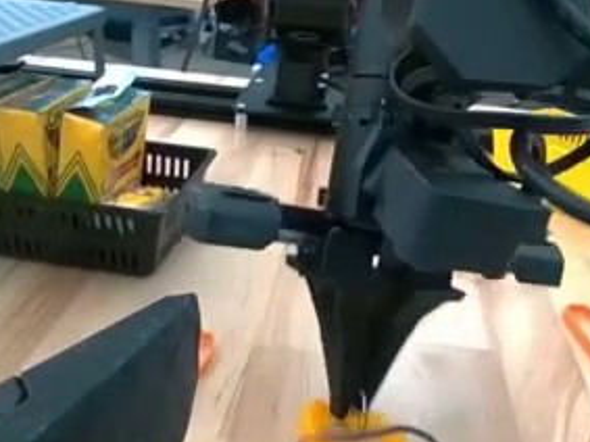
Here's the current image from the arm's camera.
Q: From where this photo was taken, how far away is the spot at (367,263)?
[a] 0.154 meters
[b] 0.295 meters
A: [b] 0.295 meters
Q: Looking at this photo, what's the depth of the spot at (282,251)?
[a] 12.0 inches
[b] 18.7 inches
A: [b] 18.7 inches
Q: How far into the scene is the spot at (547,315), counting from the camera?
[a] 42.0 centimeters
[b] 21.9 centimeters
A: [a] 42.0 centimeters
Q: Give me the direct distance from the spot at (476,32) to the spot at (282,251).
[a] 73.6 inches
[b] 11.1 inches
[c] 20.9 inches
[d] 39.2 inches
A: [b] 11.1 inches
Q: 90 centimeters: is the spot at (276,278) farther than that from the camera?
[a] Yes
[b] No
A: [b] No
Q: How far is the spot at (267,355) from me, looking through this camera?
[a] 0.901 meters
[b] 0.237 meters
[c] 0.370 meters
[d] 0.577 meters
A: [c] 0.370 meters
